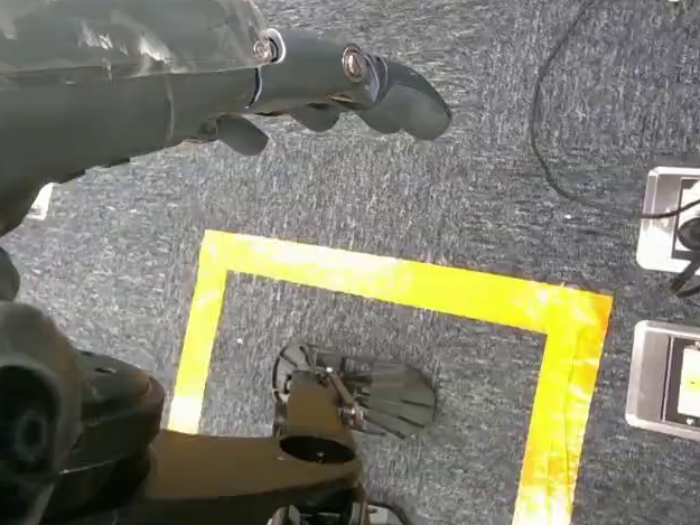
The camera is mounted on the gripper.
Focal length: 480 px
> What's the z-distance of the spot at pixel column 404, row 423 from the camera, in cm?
about 62.7 cm
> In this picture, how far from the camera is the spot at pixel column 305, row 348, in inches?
about 27.7 in
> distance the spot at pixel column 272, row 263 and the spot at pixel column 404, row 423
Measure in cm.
about 30.6 cm
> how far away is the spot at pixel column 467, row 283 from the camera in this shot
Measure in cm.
about 62.4 cm
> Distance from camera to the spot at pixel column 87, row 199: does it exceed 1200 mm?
no
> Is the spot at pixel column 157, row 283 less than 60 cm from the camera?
no
